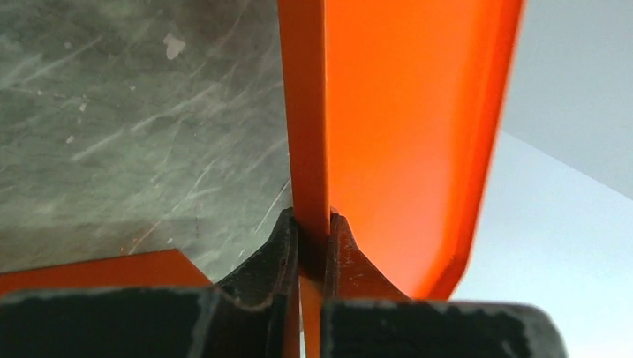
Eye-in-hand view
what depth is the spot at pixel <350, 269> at 0.089 m
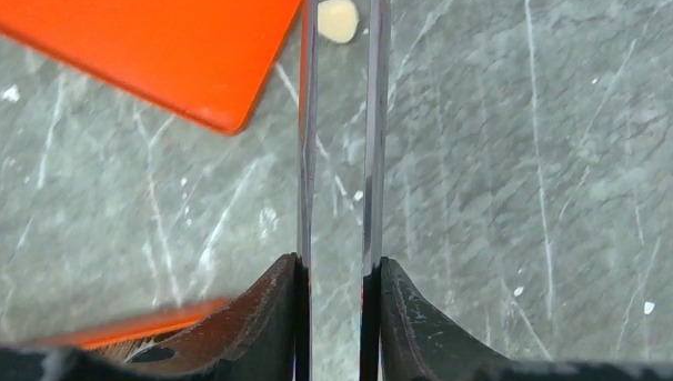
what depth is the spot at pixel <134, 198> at 0.355 m
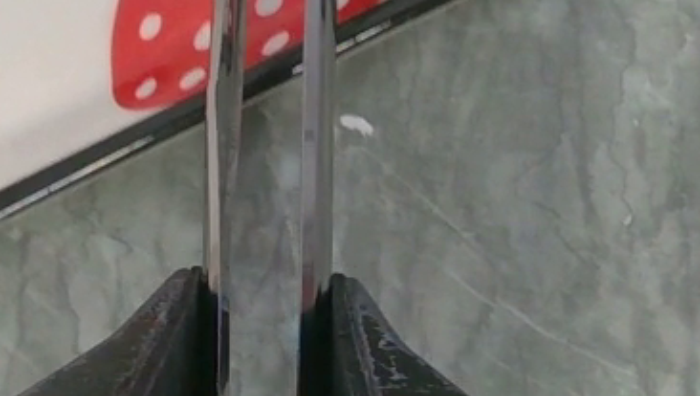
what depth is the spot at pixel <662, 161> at 0.197 m
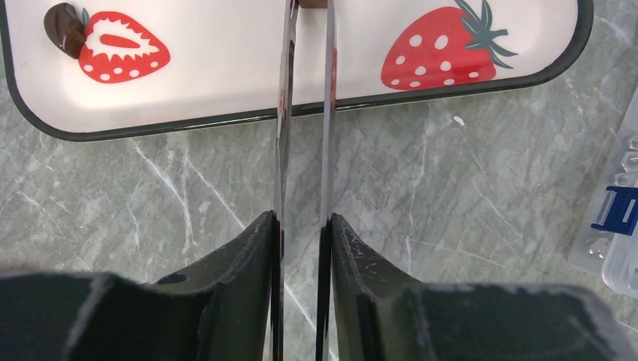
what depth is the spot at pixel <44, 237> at 0.214 m
